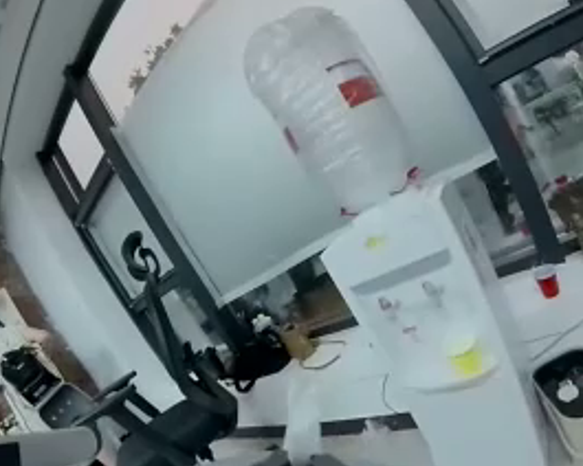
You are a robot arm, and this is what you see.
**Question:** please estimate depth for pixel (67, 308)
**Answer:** about 100 inches

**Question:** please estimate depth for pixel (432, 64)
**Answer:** about 42 inches

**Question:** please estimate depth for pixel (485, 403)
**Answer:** about 26 inches

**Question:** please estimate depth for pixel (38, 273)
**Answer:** about 105 inches

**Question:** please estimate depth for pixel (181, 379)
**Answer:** about 43 inches

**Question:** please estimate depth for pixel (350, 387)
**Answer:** about 49 inches

